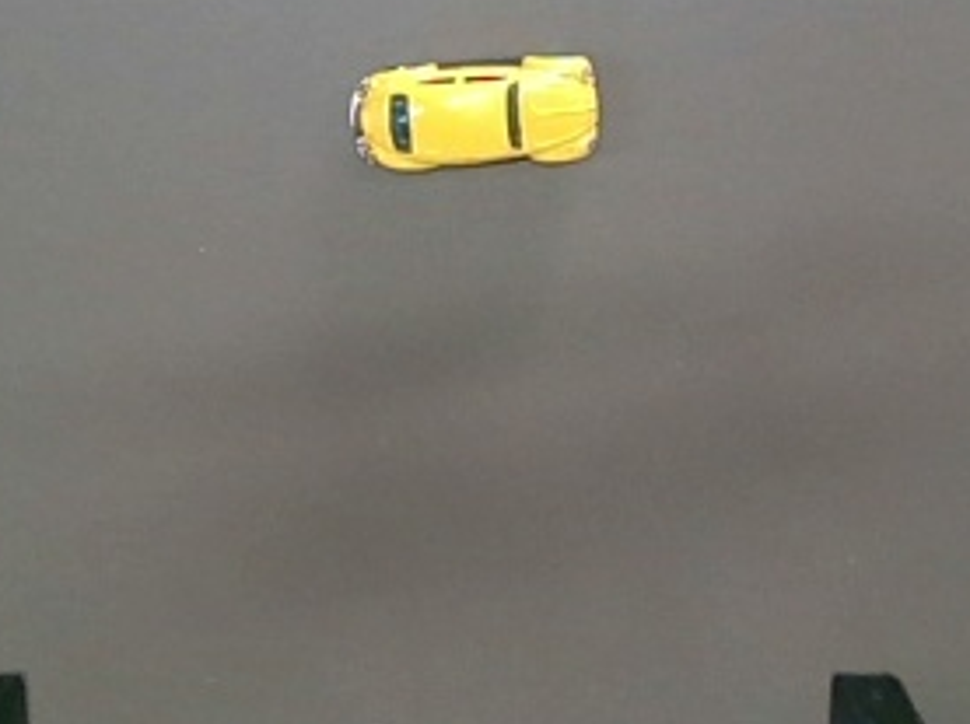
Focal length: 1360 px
**is the yellow beetle car thinner than 0.03 m across
Answer yes or no.**
No

**The yellow beetle car: how long? Measure in m. Roughly is fine. Digits only.**
0.11

